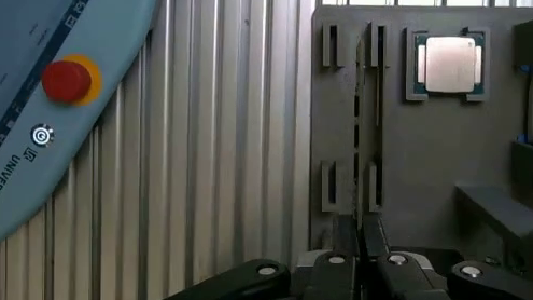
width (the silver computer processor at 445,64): 5 cm
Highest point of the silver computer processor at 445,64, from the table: 2 cm
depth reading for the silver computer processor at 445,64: 32 cm
